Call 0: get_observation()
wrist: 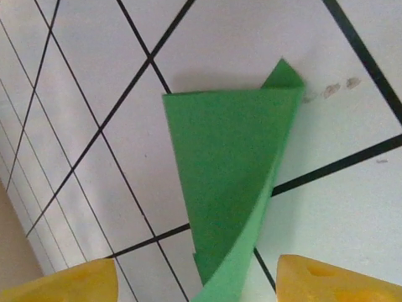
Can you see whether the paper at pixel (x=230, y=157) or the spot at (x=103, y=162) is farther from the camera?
The spot at (x=103, y=162)
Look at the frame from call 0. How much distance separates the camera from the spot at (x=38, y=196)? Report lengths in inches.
Approximately 19.1 inches
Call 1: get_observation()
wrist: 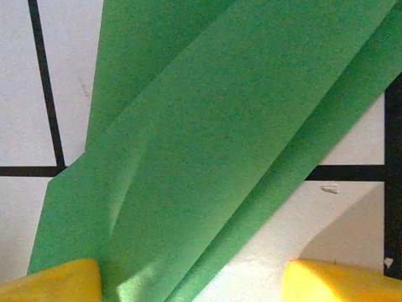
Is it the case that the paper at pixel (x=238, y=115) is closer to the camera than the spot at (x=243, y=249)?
Yes
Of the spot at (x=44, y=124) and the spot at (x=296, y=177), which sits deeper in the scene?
The spot at (x=44, y=124)
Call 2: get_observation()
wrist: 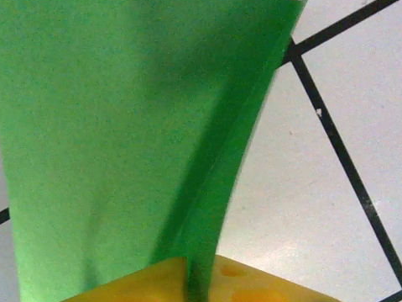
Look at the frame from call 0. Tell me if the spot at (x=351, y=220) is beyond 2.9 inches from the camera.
Yes
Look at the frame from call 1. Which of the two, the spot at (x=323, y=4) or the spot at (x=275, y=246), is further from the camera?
The spot at (x=275, y=246)
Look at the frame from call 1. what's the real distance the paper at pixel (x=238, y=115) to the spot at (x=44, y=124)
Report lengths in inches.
Approximately 2.9 inches
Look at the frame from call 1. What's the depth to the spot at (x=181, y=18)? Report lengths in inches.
Approximately 3.3 inches
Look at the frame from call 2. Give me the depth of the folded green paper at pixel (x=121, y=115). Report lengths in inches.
Approximately 4.3 inches
